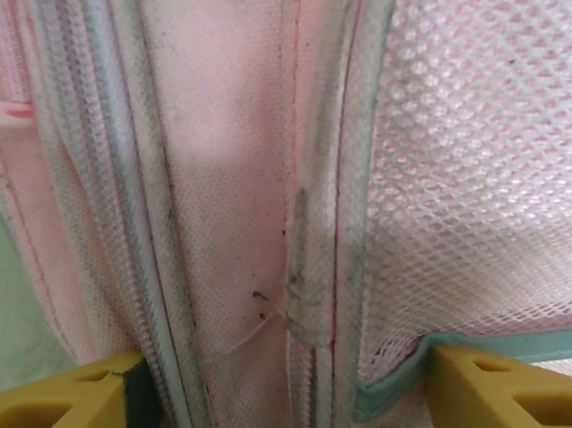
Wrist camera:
1. Please report the up or down distance, in the wrist camera image, between the gripper's pointing line and the piping seen at <317, 219>. Use centimetres.
3.6 cm up
2. Left/right offset of the piping seen at <317, 219> with respect to the end effector? Use centimetres.
0.4 cm to the right
